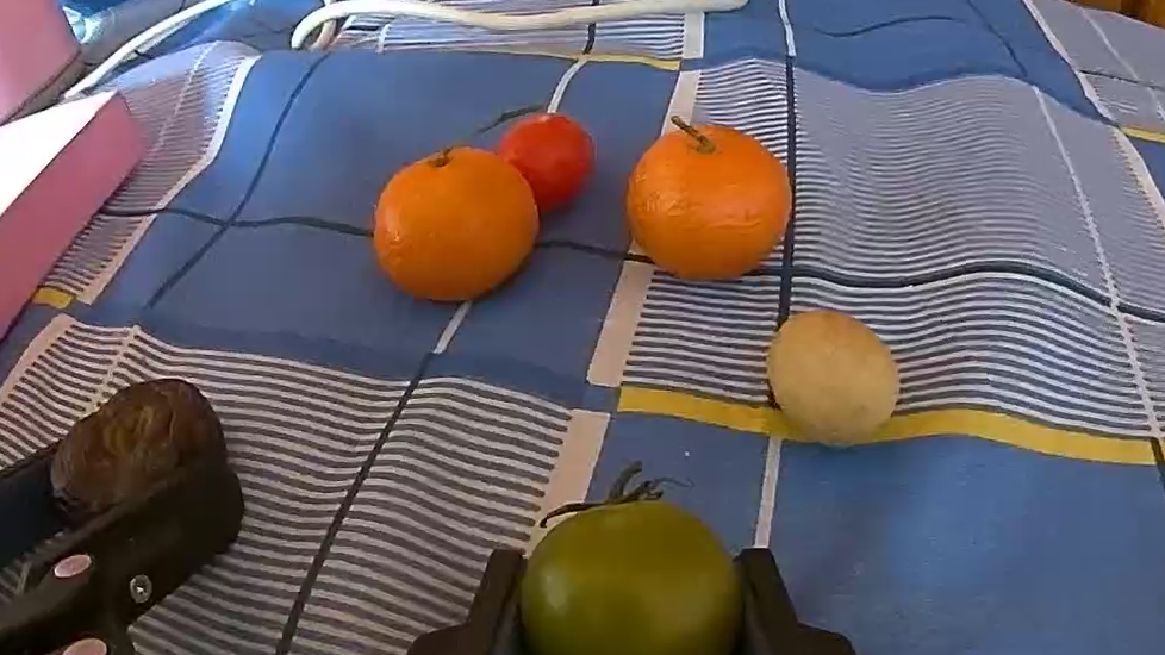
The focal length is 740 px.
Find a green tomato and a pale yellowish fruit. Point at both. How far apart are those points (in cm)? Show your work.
Green tomato: at (629, 611), depth ≈ 9.7 cm
Pale yellowish fruit: at (832, 375), depth ≈ 13.4 cm
Gap across the image ≈ 5.0 cm
Depth gap = 13.4 − 9.7 = 3.7 cm
Straight-line distance = √(gap across the image² + depth gap²) = √(5.0² + 3.7²) = 6.2 cm
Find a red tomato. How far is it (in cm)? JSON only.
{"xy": [548, 156], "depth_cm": 18.9}
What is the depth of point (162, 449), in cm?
12.6
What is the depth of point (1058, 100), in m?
0.231
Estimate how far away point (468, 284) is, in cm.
16.8
